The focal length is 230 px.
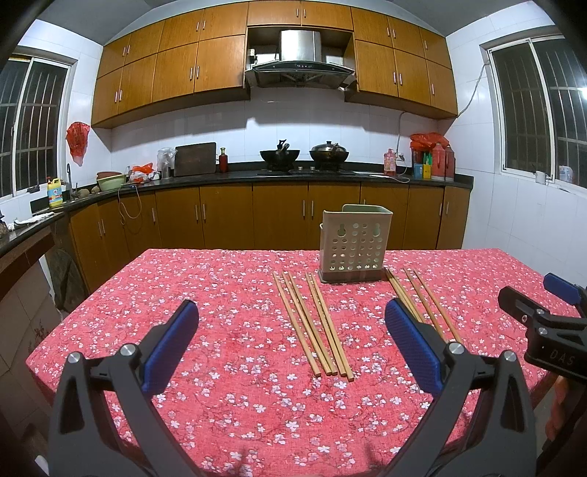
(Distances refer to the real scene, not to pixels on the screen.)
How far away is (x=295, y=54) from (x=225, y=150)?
3.530 ft

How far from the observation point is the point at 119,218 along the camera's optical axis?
1.427 metres

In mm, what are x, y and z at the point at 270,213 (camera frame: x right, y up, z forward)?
(-155, 178, 1545)

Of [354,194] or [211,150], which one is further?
[211,150]

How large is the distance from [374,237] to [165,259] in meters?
0.499

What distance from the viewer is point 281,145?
158.4 centimetres

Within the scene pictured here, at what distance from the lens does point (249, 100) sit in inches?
69.41

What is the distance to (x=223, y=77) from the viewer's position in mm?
1366

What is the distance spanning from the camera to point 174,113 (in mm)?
1739

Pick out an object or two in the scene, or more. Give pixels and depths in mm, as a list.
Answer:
- tablecloth (206, 294): 386 mm

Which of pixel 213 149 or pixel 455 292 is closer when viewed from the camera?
pixel 455 292

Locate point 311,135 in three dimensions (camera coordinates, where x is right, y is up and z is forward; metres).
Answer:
(0.174, 0.956, 1.911)

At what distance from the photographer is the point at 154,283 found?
405 mm

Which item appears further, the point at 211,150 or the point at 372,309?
the point at 211,150

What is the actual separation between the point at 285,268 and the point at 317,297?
0.414 feet

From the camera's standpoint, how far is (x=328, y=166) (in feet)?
5.627

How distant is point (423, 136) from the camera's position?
1839mm

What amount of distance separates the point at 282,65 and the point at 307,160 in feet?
2.966
